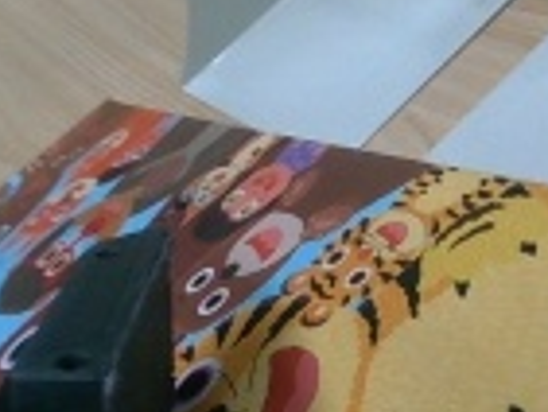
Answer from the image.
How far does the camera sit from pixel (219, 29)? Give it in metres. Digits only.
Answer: 0.313
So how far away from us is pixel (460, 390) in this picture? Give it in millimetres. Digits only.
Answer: 81
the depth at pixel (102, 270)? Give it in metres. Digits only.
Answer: 0.097
